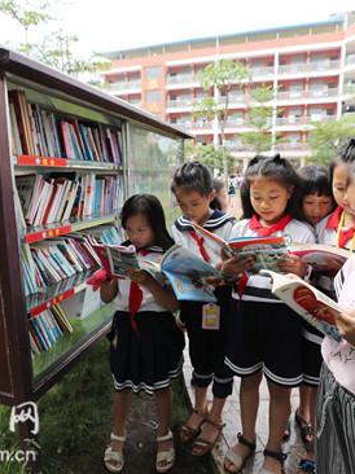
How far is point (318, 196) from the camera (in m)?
1.605
